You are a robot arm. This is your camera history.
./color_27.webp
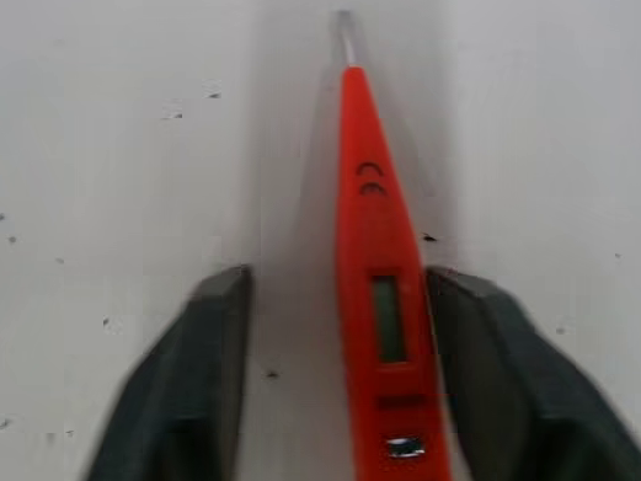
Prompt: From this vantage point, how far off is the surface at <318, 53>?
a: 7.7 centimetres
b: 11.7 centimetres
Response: b

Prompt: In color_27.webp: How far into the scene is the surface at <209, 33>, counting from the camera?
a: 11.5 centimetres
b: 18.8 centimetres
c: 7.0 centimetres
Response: a

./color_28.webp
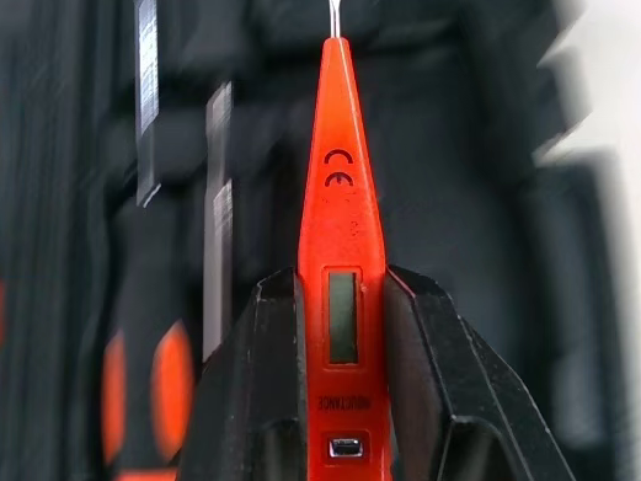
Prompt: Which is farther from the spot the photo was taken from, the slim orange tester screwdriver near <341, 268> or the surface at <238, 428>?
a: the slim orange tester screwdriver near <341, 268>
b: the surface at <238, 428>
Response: a

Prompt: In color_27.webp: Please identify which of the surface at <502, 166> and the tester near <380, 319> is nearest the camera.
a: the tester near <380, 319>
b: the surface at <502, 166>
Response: a

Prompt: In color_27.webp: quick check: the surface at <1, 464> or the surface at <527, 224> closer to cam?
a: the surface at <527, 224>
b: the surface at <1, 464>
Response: b

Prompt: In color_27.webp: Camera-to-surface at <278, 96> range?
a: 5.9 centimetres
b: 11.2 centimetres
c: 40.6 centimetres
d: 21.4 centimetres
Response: b

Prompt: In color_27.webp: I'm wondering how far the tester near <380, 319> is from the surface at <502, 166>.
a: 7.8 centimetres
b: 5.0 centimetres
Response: b

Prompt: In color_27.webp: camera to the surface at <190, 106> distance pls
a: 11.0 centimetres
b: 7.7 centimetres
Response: a

